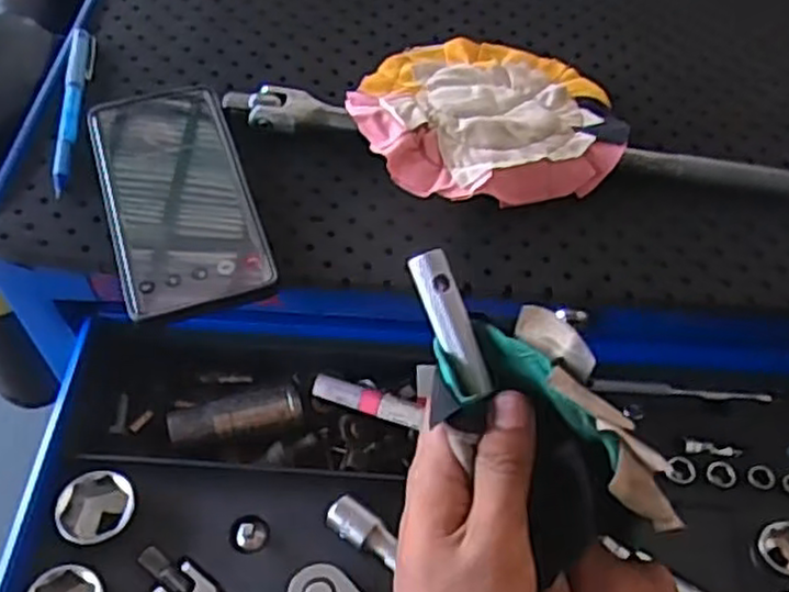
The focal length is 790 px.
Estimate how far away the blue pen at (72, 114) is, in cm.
48.0
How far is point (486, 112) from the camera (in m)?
0.472
